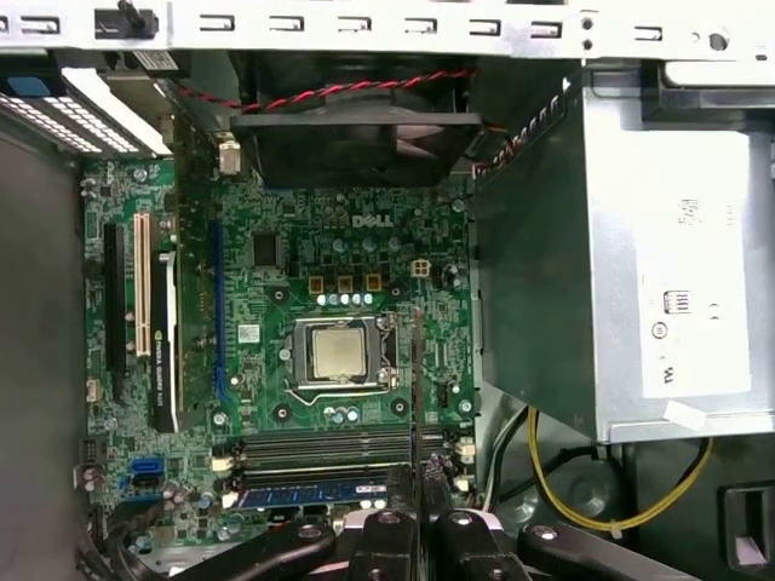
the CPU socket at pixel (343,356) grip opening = 4.8 cm.
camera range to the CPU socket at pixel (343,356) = 30.4 cm.
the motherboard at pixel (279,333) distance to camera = 30.6 cm.
